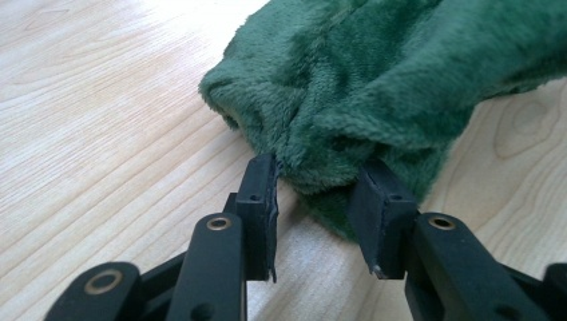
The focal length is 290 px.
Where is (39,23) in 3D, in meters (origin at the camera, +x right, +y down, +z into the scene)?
(-0.175, -0.098, 0.207)

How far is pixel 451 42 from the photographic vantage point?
3.10 inches

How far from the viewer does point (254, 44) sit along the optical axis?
0.108 metres

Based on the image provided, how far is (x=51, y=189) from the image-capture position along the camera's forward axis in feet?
0.450

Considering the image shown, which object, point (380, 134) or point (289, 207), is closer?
point (380, 134)

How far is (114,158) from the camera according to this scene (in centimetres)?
14.4

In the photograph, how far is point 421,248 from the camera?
0.064 m

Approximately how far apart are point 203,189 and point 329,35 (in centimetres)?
8.4

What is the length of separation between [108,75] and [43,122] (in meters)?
0.044

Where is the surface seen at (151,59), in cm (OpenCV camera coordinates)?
(-8.2, -6.3, 18.0)

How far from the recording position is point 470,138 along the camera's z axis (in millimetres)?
137

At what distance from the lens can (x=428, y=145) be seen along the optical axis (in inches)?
3.46

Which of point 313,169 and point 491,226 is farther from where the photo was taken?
point 491,226

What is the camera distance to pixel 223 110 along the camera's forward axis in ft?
0.356

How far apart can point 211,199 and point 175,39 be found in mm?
120

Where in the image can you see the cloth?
[375, 74]

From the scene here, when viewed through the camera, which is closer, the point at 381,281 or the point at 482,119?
the point at 381,281

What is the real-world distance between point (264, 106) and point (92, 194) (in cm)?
9.7
